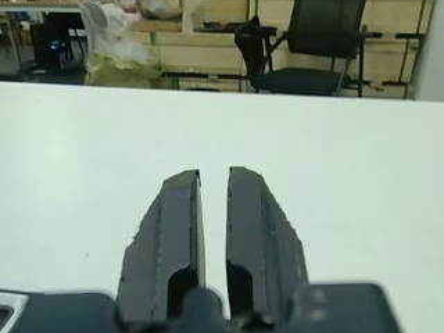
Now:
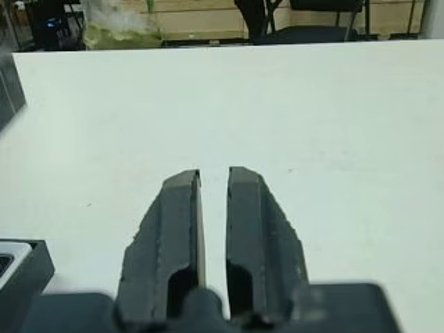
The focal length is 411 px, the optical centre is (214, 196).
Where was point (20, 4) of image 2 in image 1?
[25, 25]
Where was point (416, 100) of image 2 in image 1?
[402, 165]
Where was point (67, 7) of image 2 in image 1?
[71, 31]
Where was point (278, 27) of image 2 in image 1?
[275, 67]
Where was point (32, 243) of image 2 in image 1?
[31, 295]
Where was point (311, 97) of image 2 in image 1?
[303, 155]
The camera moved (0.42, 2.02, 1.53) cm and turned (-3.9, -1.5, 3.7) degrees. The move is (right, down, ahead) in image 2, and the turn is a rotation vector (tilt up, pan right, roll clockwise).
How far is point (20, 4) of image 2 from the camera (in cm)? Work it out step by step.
Match in image 1: (25, 25)
Lens distortion: small
With the camera's turn undone = (25, 25) rotated by (3.9, 1.5, -3.7) degrees = (21, 6)
Parallax in y = 6 − 4 = 2 px, too small to triangulate
Estimated depth ≈ 382.5 cm
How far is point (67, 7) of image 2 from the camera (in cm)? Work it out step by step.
Match in image 1: (71, 31)
Lens distortion: small
With the camera's turn undone = (71, 31) rotated by (3.9, 1.5, -3.7) degrees = (68, 9)
Parallax in y = 9 − 7 = 2 px, too small to triangulate
Estimated depth ≈ 358.0 cm
